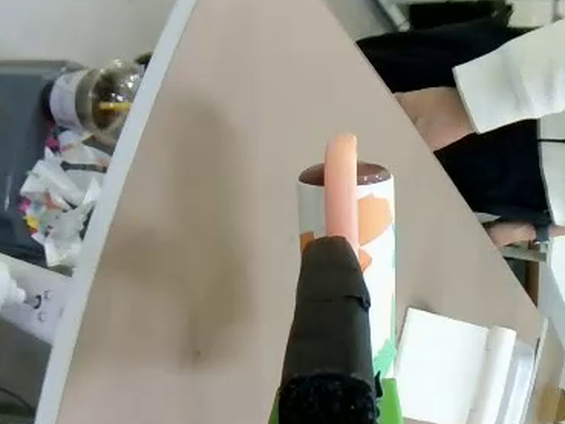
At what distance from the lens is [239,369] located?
0.304m

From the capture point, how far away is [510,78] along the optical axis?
58.3 centimetres

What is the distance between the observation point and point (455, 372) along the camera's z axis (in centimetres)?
48.9

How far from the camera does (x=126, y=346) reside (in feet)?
0.780

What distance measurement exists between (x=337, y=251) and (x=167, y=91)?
12.3cm

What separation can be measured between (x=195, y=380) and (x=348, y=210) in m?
0.136

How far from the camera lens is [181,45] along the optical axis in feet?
0.816

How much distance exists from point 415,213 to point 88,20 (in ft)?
3.270

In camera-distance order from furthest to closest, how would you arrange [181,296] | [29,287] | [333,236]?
[29,287]
[181,296]
[333,236]

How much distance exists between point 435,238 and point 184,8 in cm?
36.7

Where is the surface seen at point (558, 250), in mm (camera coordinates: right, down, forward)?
(759, 92, 1392)

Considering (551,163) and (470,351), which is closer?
(470,351)

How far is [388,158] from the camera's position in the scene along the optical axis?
0.431 metres

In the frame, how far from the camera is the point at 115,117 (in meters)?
0.609

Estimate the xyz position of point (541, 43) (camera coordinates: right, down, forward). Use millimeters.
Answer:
(286, -198, 560)

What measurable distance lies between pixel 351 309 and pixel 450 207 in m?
0.456

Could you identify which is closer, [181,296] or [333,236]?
[333,236]

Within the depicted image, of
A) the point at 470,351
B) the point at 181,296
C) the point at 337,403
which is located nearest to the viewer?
the point at 337,403

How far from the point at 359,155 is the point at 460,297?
0.319m

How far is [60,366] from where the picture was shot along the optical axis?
21.6cm

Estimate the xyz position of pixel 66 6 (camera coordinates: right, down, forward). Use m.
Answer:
(-0.481, -0.465, 1.120)

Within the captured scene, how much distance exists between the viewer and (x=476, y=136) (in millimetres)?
716
